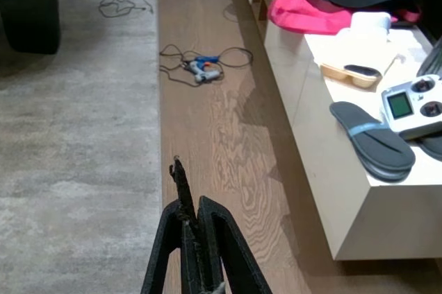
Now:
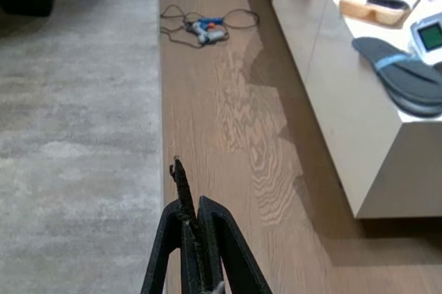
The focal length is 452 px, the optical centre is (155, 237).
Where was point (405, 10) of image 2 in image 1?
[377, 77]
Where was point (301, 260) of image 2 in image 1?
out of view
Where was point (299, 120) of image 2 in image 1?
[286, 160]
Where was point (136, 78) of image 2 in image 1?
[137, 117]
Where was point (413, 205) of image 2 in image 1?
[385, 250]
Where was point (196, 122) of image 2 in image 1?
[192, 161]
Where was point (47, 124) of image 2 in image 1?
[56, 164]
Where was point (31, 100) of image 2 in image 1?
[40, 139]
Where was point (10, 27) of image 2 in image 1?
[19, 65]
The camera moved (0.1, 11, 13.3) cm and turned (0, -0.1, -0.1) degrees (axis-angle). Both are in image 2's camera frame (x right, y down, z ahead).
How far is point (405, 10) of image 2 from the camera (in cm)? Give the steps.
In image 1: (377, 77)
Lens distortion: too large to triangulate
Estimated depth ~ 105.0 cm
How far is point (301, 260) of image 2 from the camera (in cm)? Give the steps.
In image 1: out of view, so can't triangulate
Estimated depth ~ 115.5 cm
